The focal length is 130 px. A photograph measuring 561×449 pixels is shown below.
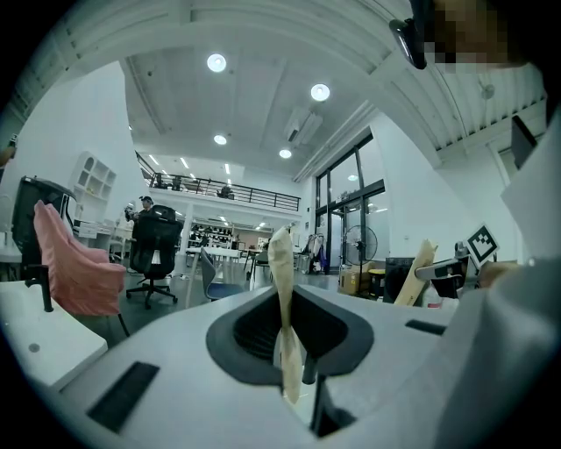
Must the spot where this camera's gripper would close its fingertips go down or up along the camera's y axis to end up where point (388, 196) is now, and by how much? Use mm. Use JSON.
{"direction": "up", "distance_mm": 601}

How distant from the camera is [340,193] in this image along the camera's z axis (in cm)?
443.4

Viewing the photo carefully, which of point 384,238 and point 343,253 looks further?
point 343,253

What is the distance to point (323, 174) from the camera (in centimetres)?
560.6

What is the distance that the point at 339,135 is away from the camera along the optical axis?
3734 millimetres

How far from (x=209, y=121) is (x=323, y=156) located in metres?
4.897

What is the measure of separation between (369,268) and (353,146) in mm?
3859

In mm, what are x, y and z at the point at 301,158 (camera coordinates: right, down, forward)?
(891, -3081, 6002)

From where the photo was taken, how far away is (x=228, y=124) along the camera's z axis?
4432mm

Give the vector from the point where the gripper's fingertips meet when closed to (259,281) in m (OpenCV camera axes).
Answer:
(-0.555, 1.373, 2.869)

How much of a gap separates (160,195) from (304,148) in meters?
6.777

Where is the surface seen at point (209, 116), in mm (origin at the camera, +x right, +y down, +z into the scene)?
(-2909, -4178, 3978)

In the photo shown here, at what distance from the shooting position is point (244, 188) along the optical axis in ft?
20.346

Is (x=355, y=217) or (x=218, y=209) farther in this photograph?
(x=218, y=209)

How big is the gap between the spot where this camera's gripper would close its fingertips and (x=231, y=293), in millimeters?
1231

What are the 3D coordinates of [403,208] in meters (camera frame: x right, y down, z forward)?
(2.410, -0.268, 2.080)

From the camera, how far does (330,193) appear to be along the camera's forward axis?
16.399 feet

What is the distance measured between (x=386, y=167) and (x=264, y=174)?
214.66 inches

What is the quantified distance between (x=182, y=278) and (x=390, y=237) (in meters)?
4.259

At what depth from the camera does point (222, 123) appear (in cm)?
436.7

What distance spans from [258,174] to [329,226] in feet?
14.291

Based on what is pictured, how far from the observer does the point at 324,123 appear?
4.112m

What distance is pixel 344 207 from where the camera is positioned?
13.738 feet

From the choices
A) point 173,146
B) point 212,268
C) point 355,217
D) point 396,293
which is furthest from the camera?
point 173,146

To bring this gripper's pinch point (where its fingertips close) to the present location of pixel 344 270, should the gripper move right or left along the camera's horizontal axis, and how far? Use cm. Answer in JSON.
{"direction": "right", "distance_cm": 141.4}

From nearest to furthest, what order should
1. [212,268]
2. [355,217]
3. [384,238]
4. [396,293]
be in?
[212,268] → [396,293] → [384,238] → [355,217]
